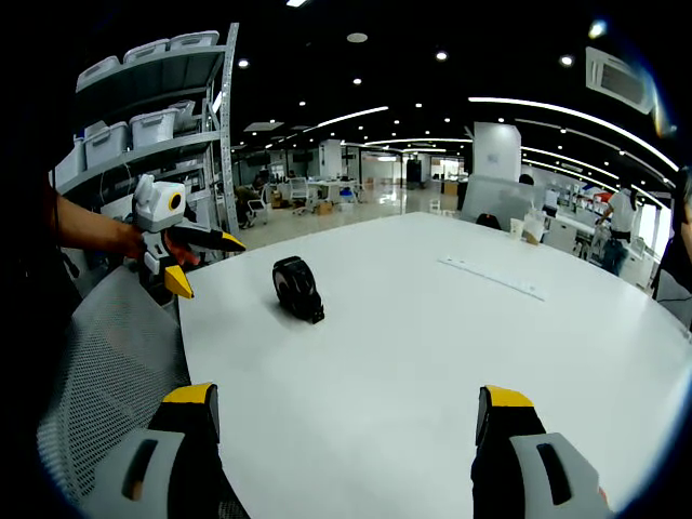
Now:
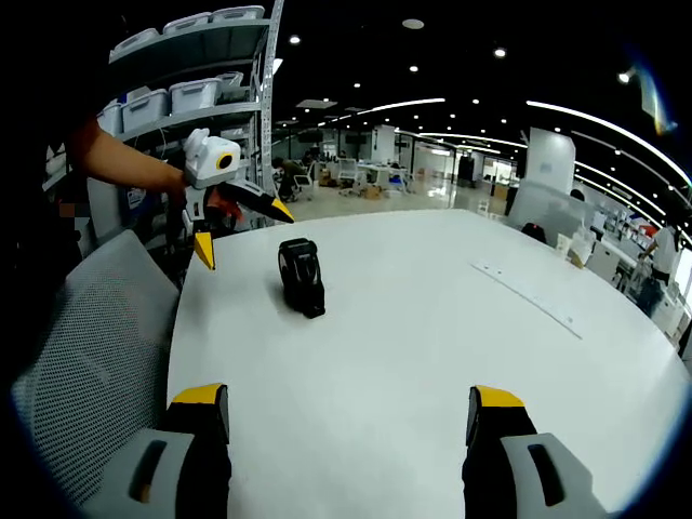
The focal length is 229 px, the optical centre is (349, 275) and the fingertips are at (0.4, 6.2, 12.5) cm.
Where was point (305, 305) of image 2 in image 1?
[307, 313]
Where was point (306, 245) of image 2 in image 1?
[299, 262]
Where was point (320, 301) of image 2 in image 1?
[319, 307]
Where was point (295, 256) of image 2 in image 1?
[293, 272]
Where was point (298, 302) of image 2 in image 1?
[300, 311]
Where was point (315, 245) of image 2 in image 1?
[304, 262]
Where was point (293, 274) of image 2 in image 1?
[293, 287]
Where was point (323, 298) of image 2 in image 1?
[320, 305]
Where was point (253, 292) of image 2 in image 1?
[252, 310]
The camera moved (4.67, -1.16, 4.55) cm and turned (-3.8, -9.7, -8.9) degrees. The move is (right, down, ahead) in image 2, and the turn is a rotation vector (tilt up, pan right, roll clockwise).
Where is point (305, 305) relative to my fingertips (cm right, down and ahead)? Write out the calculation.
Same point in image 1: (307, 313)
Lens distortion: small
Corrected for the turn = (307, 313) rotated by (3.8, 9.7, 8.9) degrees = (342, 293)
Parallax in x = 342 - 305 = 37 px
Pixels from centre = 342 - 349 = -7 px
Depth = (focal length * move right - pixels from centre * move ahead) / parallax = (229 * 4.67 - (-7) * 4.55) / 37 = (1069.43 - (-31.85)) / 37 = 1101.28 / 37 = 29.8 cm
Right of the camera = (x - centre x) * depth / focal length = (305 - 349) * 29.8 / 229 = -5.7 cm
Down from the camera = (y - centre y) * depth / focal length = (305 - 275) * 29.8 / 229 = 3.9 cm
Offset = (right, down, depth) - fingertips = (-5.7, 3.9, 29.8) - (0.4, 6.2, 12.5) = (-6.1, -2.3, 17.3) cm
Between the fingers? no
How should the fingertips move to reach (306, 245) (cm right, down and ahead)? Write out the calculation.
Same point in image 1: (299, 262)
Lens distortion: small
Corrected for the turn = (299, 262) rotated by (3.8, 9.7, 8.9) degrees = (342, 243)
Parallax in x = 342 - 306 = 36 px
Pixels from centre = 342 - 349 = -7 px
Depth = (focal length * move right - pixels from centre * move ahead) / parallax = (229 * 4.67 - (-7) * 4.55) / 36 = (1069.43 - (-31.85)) / 36 = 1101.28 / 36 = 30.6 cm
Right of the camera = (x - centre x) * depth / focal length = (306 - 349) * 30.6 / 229 = -5.7 cm
Down from the camera = (y - centre y) * depth / focal length = (245 - 275) * 30.6 / 229 = -4.0 cm
Offset = (right, down, depth) - fingertips = (-5.7, -4.0, 30.6) - (0.4, 6.2, 12.5) = (-6.1, -10.2, 18.1) cm
Between the fingers? no
